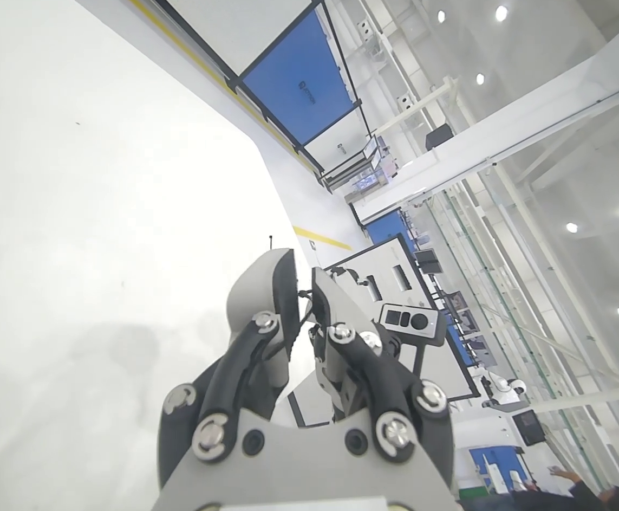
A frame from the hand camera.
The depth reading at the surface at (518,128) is two hundred fifty-three centimetres.
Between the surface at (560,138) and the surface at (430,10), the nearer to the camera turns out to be the surface at (560,138).
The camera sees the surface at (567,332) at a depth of three hundred twenty-eight centimetres.
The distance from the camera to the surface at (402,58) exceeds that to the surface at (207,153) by three hundred seventy-six centimetres.
